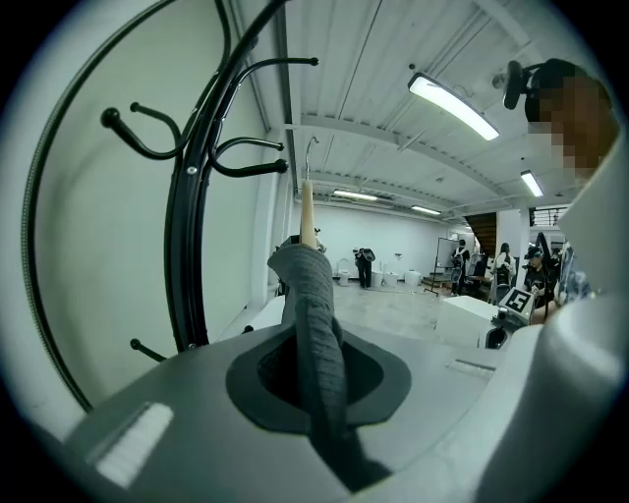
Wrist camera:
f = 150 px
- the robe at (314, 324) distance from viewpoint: 7.4 cm
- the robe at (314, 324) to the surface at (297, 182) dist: 369.0 cm
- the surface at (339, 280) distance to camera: 427.1 cm
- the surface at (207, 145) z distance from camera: 14.8 cm
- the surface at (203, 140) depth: 13.9 cm
